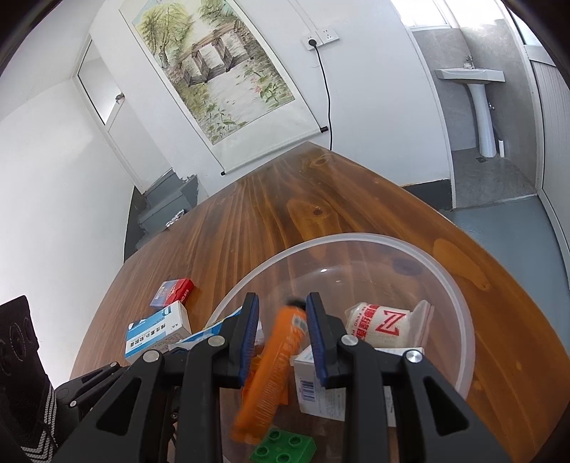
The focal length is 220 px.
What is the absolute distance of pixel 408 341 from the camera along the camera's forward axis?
0.104 m

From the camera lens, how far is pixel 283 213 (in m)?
0.374

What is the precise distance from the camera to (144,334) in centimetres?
24.4

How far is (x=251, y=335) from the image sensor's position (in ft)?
0.300

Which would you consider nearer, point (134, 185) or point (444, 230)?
point (444, 230)

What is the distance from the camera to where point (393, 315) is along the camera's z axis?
0.388 ft

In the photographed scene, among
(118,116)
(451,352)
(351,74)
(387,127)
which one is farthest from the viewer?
(118,116)

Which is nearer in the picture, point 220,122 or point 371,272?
point 371,272

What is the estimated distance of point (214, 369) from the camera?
67 millimetres

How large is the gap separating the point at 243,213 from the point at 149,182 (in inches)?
76.39

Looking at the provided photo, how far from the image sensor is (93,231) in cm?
142.2

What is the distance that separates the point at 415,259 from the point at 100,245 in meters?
2.179

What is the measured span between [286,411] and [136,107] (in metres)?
1.957

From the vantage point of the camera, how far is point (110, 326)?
42.1 cm

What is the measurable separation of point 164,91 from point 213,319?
157.7 cm

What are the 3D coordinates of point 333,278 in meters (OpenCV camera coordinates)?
(0.052, 0.035, 0.210)

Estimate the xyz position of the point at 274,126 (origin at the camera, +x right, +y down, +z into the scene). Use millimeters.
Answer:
(-35, -652, 1104)
